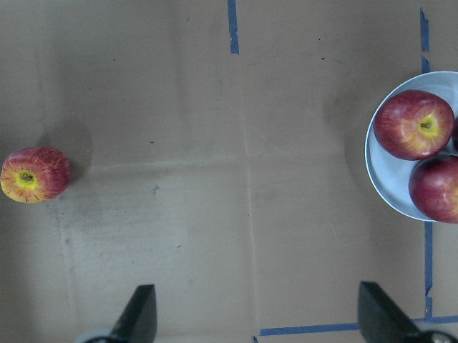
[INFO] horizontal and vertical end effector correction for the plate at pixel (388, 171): right by 185 millimetres, up by 29 millimetres
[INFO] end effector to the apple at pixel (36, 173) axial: 213 millimetres
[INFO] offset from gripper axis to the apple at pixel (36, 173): left by 228 millimetres, up by 32 millimetres
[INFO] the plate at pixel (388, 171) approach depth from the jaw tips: 260 millimetres
